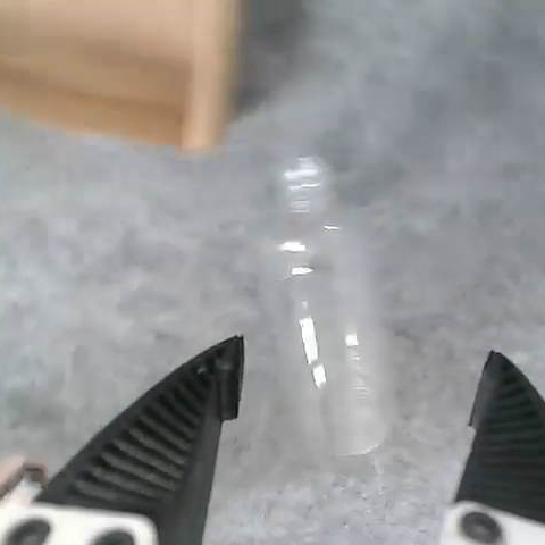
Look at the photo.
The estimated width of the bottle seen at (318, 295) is 0.045 metres.
